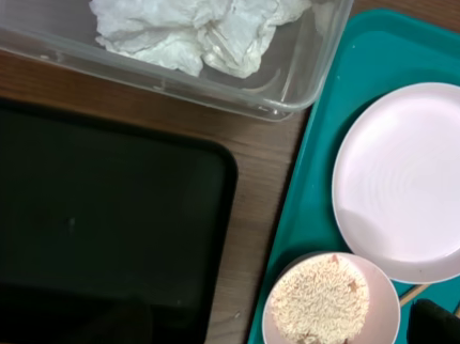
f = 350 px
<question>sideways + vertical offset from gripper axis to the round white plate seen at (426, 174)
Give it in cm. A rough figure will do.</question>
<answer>14 cm right, 6 cm down</answer>
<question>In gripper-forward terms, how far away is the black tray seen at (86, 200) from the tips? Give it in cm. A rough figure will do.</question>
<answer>~19 cm</answer>
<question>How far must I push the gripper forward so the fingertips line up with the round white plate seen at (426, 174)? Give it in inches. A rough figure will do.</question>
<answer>~9 in</answer>
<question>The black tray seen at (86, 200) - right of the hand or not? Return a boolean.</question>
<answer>False</answer>
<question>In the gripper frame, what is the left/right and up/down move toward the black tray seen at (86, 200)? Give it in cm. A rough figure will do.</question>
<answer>17 cm left, 7 cm down</answer>
